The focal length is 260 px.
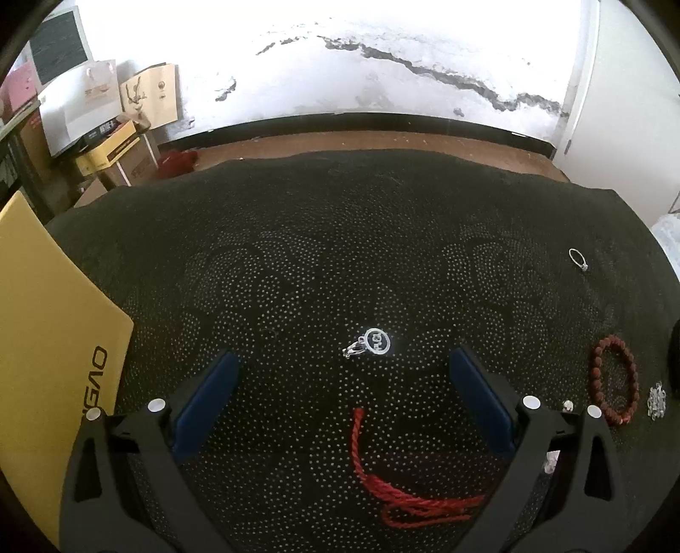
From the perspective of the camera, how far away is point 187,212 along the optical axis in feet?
0.61

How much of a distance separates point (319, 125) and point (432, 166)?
48.33 inches

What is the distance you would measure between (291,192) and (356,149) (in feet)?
3.47

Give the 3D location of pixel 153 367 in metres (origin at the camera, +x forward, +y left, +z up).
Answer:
(0.111, 0.104, -0.051)

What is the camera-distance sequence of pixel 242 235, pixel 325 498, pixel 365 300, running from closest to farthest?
pixel 325 498 → pixel 365 300 → pixel 242 235

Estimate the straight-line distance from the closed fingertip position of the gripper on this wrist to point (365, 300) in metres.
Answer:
0.03

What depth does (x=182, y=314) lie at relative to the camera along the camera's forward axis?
13.0cm

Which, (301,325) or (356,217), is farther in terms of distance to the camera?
(356,217)

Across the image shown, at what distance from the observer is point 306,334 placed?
0.12 m

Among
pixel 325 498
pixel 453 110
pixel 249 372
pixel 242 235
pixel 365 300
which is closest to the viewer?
pixel 325 498

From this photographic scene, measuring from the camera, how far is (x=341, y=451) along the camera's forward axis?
3.64 inches

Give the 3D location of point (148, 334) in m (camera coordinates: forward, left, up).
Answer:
(0.122, 0.114, -0.035)

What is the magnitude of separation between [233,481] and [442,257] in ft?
0.54

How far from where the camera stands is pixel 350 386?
109 millimetres

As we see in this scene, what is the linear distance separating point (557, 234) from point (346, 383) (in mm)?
209

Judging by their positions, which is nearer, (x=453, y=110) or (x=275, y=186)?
(x=275, y=186)

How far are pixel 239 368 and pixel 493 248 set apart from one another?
169 mm

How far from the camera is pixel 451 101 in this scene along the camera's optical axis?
3.512ft

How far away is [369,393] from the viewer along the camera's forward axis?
0.351 feet

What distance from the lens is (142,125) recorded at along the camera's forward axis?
32.23 inches

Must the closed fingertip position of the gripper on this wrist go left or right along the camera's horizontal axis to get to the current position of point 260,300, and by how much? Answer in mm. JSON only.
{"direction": "left", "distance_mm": 43}

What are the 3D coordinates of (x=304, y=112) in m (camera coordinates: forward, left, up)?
(1.148, 0.187, 0.843)

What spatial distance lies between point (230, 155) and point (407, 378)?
1.36 m

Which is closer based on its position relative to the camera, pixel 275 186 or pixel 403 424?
pixel 403 424

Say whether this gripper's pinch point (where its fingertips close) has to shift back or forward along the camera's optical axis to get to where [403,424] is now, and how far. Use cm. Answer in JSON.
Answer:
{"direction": "back", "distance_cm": 3.3}

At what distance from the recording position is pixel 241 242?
16.1 cm

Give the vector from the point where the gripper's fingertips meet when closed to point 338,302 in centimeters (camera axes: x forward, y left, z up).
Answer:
(0.4, 0.1, 2.1)
